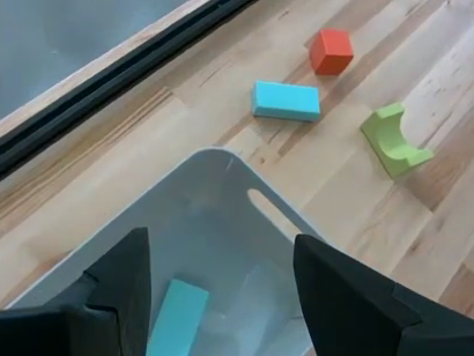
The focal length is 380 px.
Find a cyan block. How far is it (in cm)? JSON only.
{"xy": [288, 102], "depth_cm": 34.5}
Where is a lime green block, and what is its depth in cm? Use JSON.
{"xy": [400, 156], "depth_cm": 33.7}
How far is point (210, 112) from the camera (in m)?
0.34
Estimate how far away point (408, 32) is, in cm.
42.5
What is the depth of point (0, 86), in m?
1.26
